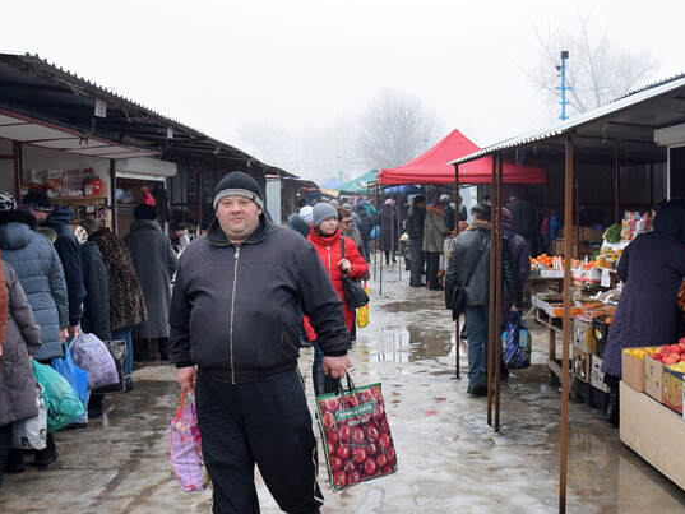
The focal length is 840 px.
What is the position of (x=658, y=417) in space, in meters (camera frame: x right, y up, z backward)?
(2.20, -1.12, -5.67)

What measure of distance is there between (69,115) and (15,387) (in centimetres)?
403

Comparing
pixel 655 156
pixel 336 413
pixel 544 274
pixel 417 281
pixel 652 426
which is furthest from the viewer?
pixel 417 281

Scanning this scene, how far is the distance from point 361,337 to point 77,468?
21.5ft

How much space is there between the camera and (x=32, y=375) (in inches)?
237

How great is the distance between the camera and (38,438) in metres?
6.14

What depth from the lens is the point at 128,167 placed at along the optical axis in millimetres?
11634

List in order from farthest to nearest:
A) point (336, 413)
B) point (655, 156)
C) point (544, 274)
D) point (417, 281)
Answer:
point (417, 281) → point (655, 156) → point (544, 274) → point (336, 413)

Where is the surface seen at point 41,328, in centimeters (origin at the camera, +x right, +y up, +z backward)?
(-222, -53, -647)

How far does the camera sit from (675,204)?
6.50m

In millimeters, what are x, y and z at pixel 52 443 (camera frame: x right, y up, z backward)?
(-2176, -1412, -6571)

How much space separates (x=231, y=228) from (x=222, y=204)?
13 centimetres

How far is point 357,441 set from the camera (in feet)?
15.4

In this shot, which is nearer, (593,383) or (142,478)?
(142,478)

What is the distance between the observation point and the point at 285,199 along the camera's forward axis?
30.0 meters

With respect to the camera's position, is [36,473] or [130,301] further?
[130,301]

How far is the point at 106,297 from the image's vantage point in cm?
790

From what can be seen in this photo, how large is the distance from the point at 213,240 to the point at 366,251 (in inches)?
701

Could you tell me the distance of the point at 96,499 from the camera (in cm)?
575

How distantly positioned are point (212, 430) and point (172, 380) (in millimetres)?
5158

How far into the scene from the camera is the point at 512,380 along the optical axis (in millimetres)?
9312

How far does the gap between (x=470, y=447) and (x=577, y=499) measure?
1.38 m

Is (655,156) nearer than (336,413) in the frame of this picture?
No
